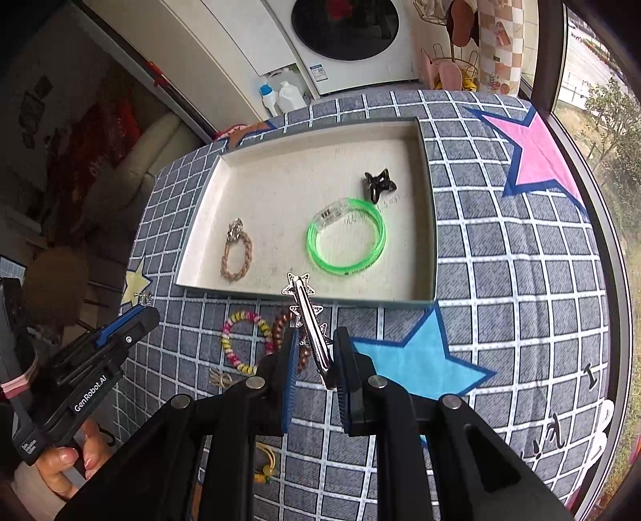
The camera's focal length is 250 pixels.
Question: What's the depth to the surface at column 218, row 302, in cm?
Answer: ~28.4 cm

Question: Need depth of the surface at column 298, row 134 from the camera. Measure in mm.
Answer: ~281 mm

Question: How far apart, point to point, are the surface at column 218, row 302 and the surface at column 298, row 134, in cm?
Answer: ~23.4 cm

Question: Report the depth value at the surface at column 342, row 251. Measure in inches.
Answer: ~9.4 in

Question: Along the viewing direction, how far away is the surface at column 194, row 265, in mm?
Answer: ~304 mm

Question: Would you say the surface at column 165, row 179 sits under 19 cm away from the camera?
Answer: No

